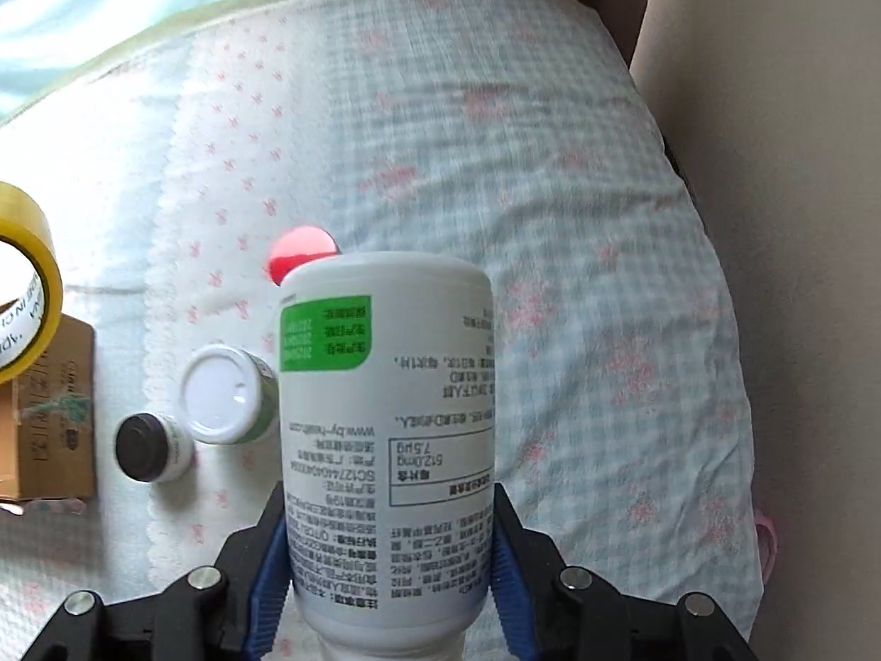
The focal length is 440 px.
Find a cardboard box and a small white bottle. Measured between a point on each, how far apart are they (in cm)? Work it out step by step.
Cardboard box: at (36, 425), depth ≈ 26.9 cm
Small white bottle: at (387, 358), depth ≈ 7.5 cm
Offset across the image ≈ 28.7 cm
Depth offset = 26.9 - 7.5 = 19.4 cm
Total distance = sqrt(offset across the image^2 + depth offset^2) = sqrt(28.7^2 + 19.4^2) = 34.6 cm
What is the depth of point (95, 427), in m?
0.348
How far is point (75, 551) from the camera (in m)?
0.328
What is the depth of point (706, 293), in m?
0.294
